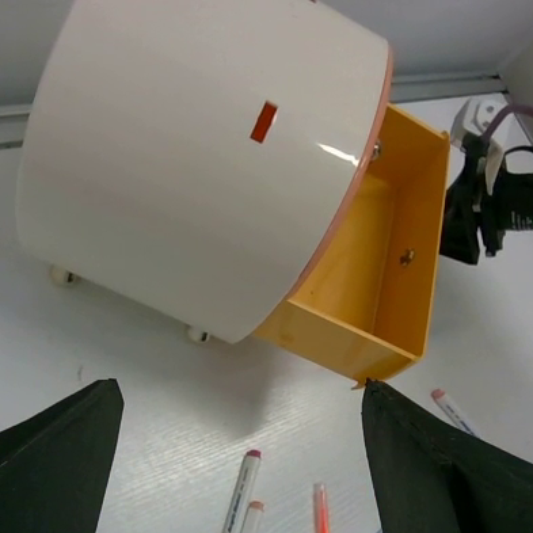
sideways move to the yellow-orange drawer near x=356, y=339 (mm) = right 71
the yellow-orange drawer near x=356, y=339 distance from lens (mm) = 350
